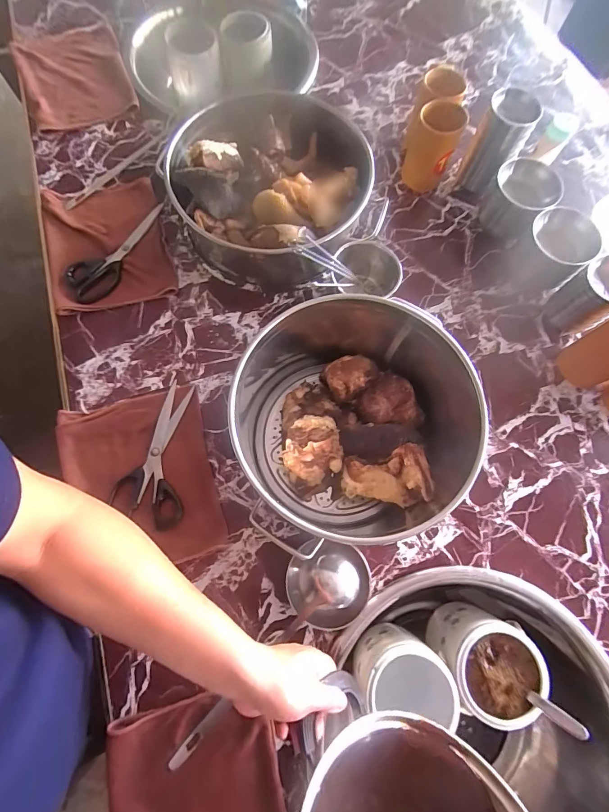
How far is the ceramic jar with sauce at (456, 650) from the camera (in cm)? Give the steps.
Opposite edges: (453, 602), (524, 729)
Real size ≈ 22.2 cm
Size in the image = sqrt((524 - 453)^2 + (729 - 602)^2) = 145 px
Focal length ≈ 360 px
Distance = focal length * real size / size in the image = 360 * 22.2 / 145 = 55.1 cm
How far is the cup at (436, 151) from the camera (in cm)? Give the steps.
Opposite edges: (451, 100), (413, 192)
Real size ≈ 19.6 cm
Size in the image = sqrt((451 - 413)^2 + (192 - 100)^2) = 100 px
Distance = focal length * real size / size in the image = 360 * 19.6 / 100 = 70.6 cm
